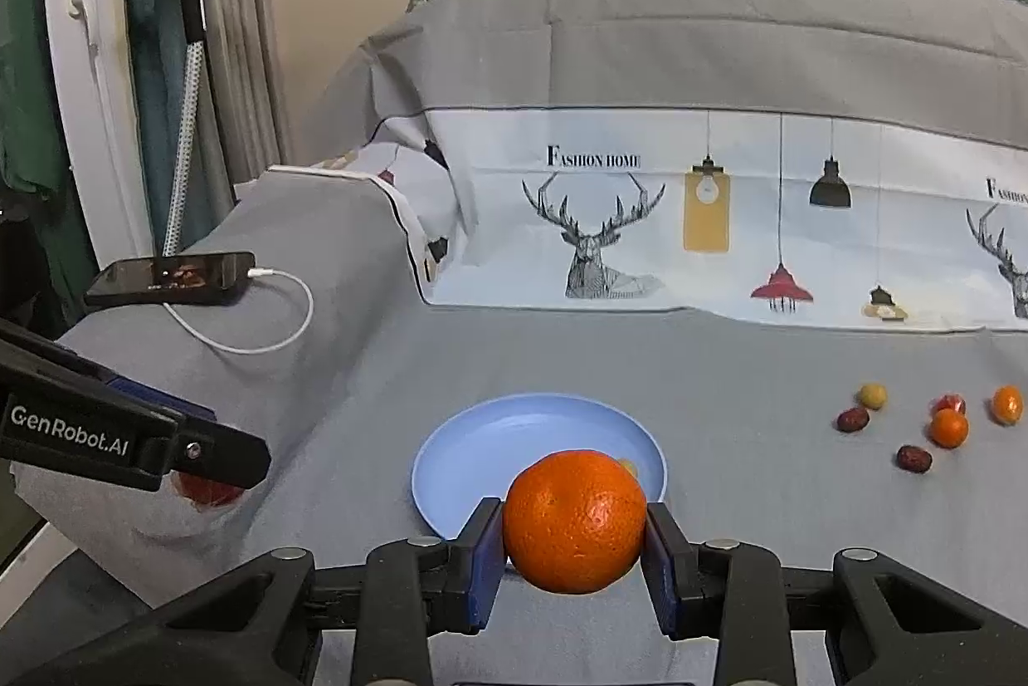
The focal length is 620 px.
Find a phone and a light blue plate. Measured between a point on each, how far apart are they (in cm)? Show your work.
Phone: at (168, 279), depth ≈ 45.6 cm
Light blue plate: at (477, 452), depth ≈ 52.3 cm
Offset across the image ≈ 31.1 cm
Depth offset = 52.3 - 45.6 = 6.7 cm
Straight-line distance = √(offset across the image² + depth offset²) = √(31.1² + 6.7²) = 31.8 cm
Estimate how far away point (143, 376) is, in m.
0.382
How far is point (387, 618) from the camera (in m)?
0.074
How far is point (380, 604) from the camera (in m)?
0.077
